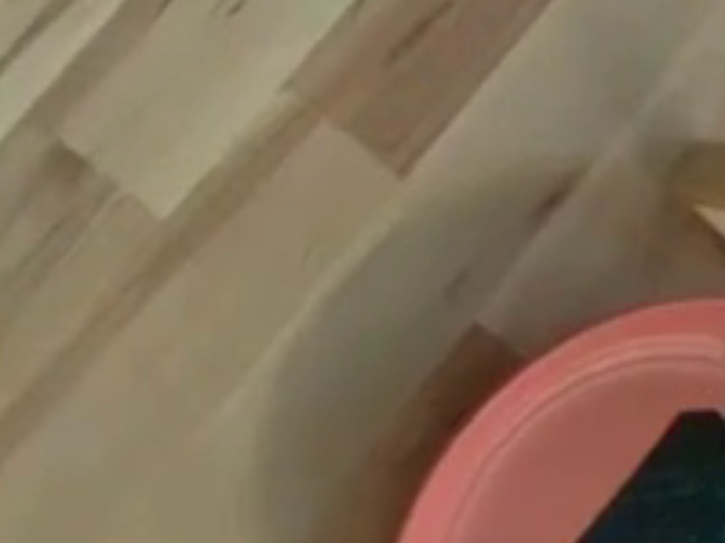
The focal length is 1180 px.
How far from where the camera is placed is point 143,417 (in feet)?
1.153

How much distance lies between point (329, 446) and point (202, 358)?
4.6 centimetres

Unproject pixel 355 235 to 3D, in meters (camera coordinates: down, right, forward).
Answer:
(-0.011, 0.000, 0.355)

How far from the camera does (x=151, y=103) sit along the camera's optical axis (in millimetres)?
338

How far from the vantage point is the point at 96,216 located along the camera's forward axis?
0.340m

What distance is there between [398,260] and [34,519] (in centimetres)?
12.1

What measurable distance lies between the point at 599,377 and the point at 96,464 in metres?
0.146

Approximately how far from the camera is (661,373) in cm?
36.7

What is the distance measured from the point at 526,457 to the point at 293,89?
0.134 m

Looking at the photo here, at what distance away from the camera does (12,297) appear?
1.112 feet

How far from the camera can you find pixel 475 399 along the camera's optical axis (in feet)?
1.221

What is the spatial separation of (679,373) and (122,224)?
0.565ft

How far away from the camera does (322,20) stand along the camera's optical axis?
0.344m

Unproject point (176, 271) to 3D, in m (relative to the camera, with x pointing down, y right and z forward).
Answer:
(0.000, -0.049, 0.347)

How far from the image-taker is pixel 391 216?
0.357 metres

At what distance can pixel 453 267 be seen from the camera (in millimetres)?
364

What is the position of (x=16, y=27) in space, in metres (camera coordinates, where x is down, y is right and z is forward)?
(-0.063, -0.085, 0.328)
